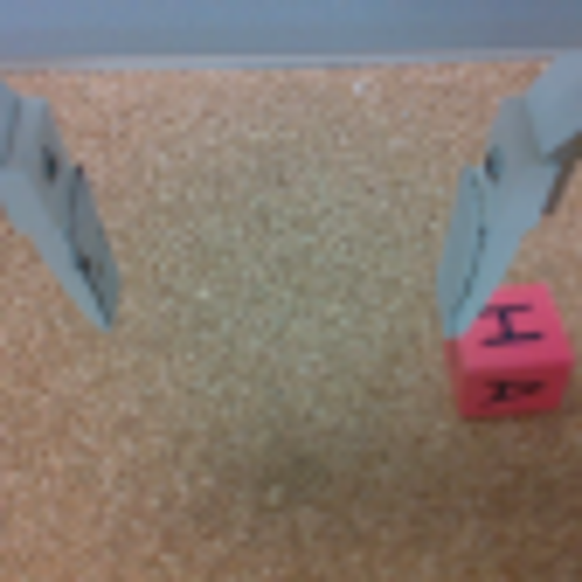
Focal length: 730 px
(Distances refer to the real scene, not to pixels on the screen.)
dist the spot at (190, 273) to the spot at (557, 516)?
179 mm.
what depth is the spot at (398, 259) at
321 mm.
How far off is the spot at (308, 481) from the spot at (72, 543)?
84 mm.
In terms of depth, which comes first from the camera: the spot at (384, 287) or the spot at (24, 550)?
The spot at (24, 550).
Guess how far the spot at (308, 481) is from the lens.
261 mm.
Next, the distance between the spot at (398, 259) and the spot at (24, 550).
185 mm.
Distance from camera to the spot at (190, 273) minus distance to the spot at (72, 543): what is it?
74 mm.
